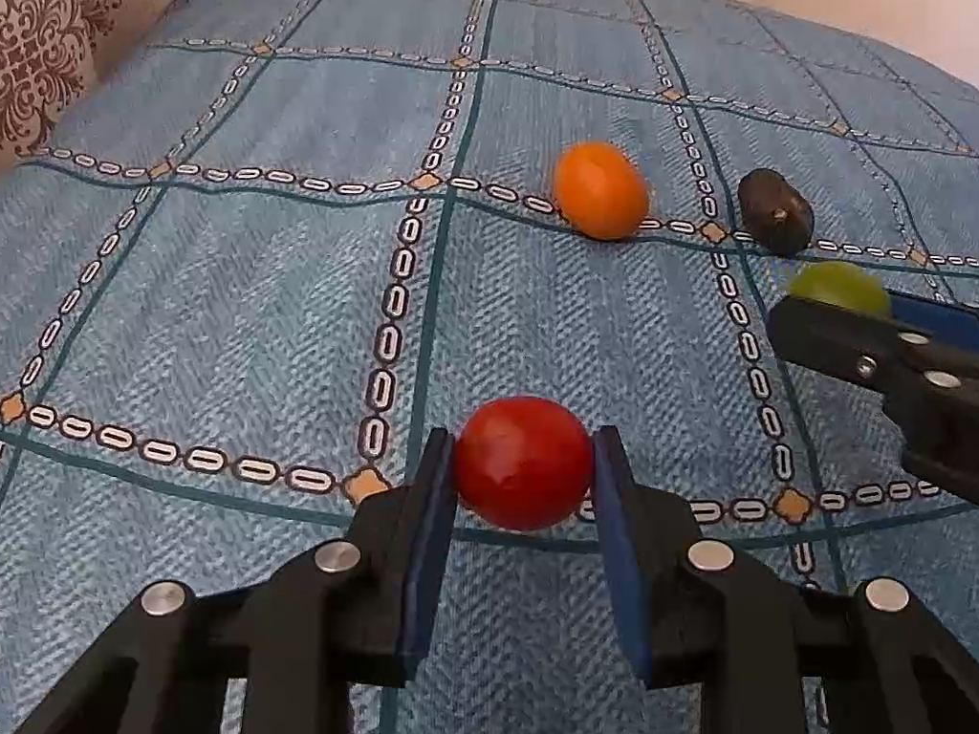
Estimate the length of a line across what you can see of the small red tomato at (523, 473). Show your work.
Actual size ≈ 2.8 cm
Edge pixels: (523, 396), (523, 531)
Size in pixels = 531 − 396 = 135 px
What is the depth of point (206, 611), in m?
0.065
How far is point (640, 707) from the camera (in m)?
0.117
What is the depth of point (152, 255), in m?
0.192
